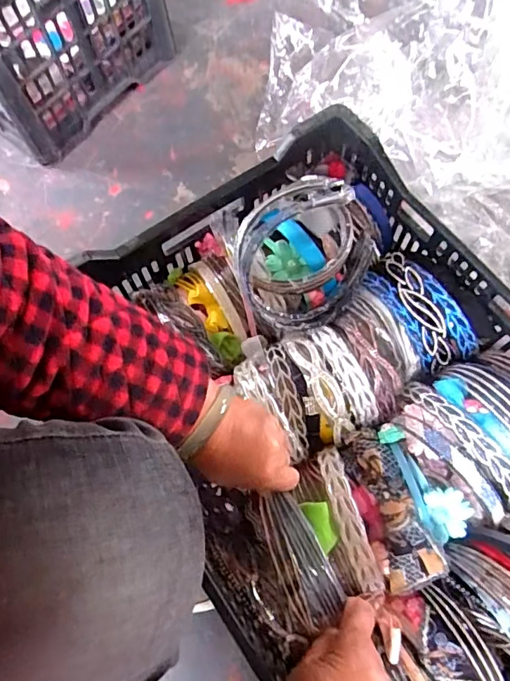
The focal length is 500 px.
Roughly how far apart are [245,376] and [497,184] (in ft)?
1.468

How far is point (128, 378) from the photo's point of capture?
342 millimetres

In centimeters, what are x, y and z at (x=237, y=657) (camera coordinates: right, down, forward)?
(-2.1, 37.8, 59.3)

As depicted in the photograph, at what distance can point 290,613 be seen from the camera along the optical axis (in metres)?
0.459

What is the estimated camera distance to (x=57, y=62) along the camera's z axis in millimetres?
770

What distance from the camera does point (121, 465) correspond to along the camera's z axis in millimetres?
234

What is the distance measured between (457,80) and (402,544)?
2.026 feet

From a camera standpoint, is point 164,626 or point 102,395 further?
point 102,395

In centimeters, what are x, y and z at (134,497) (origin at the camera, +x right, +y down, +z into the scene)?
(-5.5, 7.1, 22.6)

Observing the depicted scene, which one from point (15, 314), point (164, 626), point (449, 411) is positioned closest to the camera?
point (164, 626)

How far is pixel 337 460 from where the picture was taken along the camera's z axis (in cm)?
50.0

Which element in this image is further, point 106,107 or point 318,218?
point 106,107

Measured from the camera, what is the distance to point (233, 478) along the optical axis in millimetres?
407

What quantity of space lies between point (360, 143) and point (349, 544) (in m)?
0.421

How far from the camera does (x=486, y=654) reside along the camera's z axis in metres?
0.434

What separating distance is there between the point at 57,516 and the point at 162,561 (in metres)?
0.051

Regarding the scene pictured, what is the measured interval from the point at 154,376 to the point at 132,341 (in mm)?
30

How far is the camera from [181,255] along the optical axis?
601 mm

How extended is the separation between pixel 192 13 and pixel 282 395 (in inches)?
33.39

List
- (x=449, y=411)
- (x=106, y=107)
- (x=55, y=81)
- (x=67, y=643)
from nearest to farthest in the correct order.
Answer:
(x=67, y=643) < (x=449, y=411) < (x=55, y=81) < (x=106, y=107)

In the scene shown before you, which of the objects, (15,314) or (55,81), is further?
(55,81)

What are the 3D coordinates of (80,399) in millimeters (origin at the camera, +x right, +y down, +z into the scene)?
(-117, 40, 333)

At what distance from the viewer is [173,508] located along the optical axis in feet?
0.787
